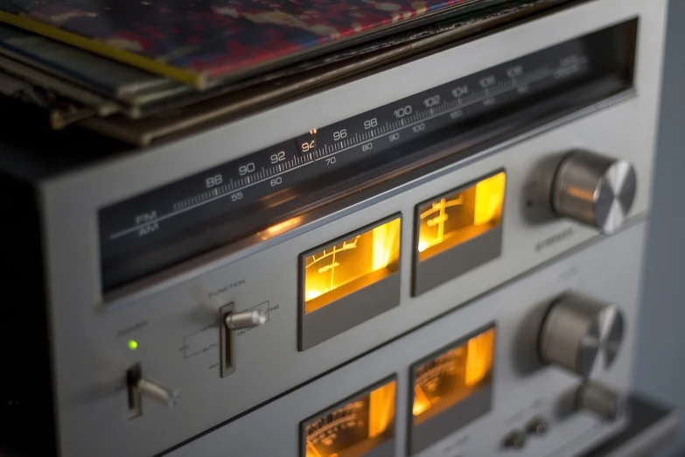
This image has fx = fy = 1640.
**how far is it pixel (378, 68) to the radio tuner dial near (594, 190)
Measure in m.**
0.154

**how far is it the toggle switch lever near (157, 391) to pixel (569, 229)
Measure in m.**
0.286

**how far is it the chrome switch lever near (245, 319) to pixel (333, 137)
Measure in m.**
0.092

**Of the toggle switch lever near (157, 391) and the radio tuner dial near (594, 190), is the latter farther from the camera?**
yes

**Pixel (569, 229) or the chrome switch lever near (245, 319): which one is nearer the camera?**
chrome switch lever near (245, 319)

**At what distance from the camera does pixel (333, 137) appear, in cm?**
70.2

